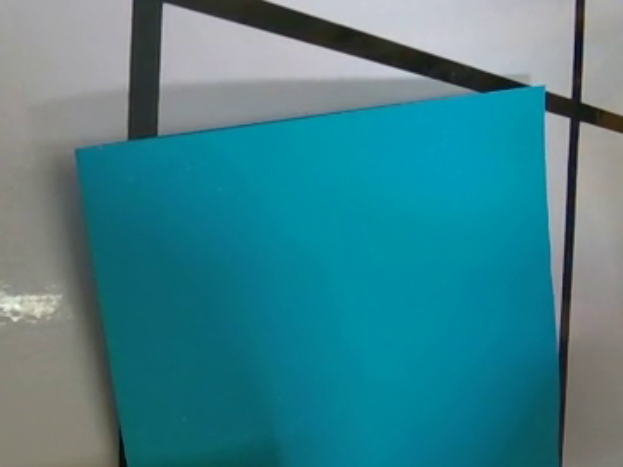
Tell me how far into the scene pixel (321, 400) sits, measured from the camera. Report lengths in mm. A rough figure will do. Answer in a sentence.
I'd say 98 millimeters.
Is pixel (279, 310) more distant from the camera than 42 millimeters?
yes
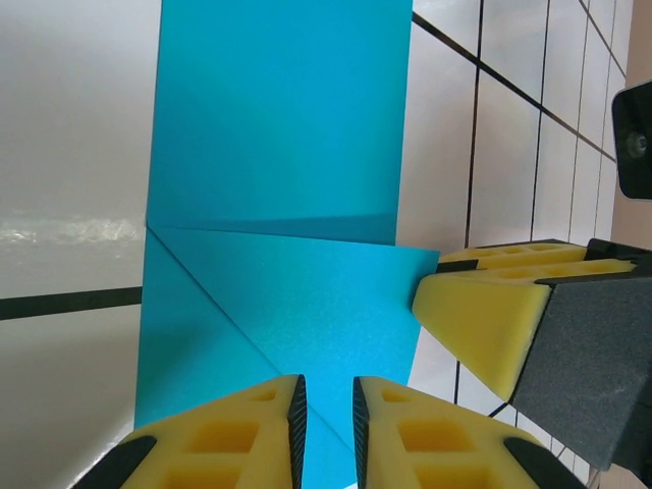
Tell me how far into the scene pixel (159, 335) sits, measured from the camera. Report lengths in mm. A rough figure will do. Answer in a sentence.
I'd say 95 millimeters.
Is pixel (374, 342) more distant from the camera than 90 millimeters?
yes
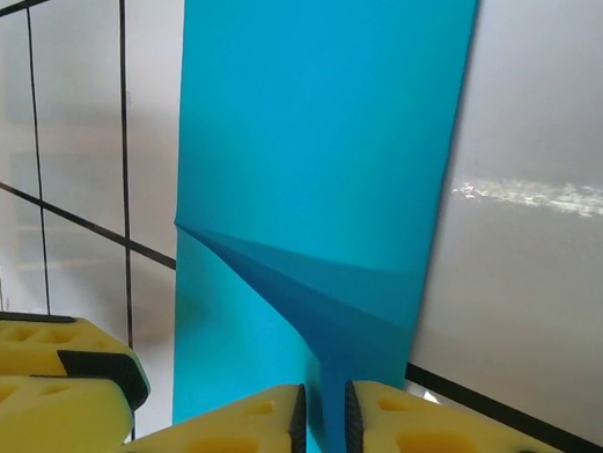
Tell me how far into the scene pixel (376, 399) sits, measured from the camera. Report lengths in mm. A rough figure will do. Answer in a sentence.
I'd say 80 millimeters.
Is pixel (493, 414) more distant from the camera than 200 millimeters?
no
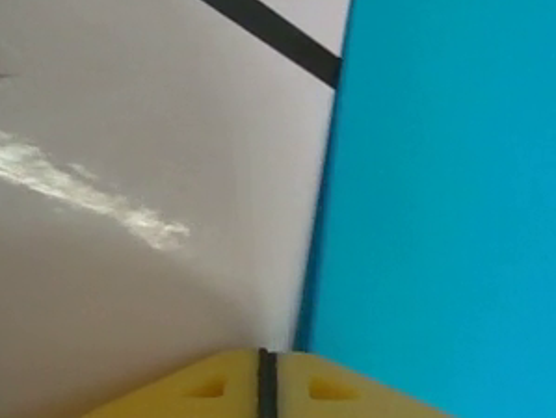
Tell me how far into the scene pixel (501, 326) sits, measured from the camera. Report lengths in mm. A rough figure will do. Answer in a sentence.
I'd say 132 millimeters.
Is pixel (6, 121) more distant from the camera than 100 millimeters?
no
